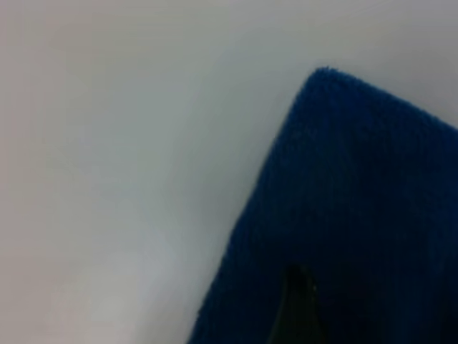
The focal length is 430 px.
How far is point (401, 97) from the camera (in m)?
0.15
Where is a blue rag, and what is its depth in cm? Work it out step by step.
Pixel: (353, 201)
Opposite edges: (323, 68), (323, 325)
Size in the image = 325 − 68 = 257 px
Real size ≈ 8.6 cm
Depth = focal length × real size ÷ size in the image = 430 × 8.6 ÷ 257 = 14.4 cm
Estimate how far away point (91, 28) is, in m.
0.14
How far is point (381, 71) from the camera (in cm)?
15.3
